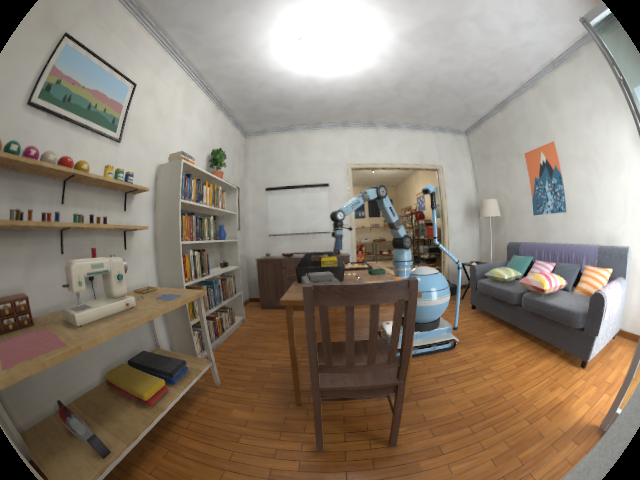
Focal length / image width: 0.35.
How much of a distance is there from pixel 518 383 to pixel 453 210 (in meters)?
3.19

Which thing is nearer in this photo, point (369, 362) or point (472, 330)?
point (369, 362)

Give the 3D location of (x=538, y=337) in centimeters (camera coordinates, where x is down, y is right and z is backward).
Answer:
(89.1, 199.7, -119.2)

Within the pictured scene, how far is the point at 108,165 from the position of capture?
2.931 feet

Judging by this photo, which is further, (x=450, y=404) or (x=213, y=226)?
(x=213, y=226)

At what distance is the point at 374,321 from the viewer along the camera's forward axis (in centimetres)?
74.4

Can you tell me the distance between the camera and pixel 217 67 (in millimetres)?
1788

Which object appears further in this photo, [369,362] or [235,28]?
[235,28]

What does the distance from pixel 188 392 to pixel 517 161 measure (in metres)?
4.60

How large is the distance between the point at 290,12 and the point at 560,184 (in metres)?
3.41

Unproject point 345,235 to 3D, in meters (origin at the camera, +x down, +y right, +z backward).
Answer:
(-0.073, 0.412, -3.594)

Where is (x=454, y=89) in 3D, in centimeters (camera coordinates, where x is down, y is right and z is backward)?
(-208.1, 186.0, -219.6)

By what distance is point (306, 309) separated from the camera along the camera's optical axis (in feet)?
2.45

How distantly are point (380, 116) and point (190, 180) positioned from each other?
10.012 feet

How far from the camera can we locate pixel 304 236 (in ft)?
11.89

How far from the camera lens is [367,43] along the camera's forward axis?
5.316 feet

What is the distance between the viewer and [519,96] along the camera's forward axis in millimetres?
1774

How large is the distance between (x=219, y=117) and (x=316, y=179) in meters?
1.84

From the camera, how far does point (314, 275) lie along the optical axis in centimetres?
123.4

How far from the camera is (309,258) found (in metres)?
1.64

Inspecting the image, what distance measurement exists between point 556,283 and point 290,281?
330.8 cm

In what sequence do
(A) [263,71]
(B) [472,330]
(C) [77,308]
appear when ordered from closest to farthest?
(C) [77,308]
(B) [472,330]
(A) [263,71]

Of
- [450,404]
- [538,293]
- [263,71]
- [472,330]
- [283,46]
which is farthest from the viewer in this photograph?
[263,71]
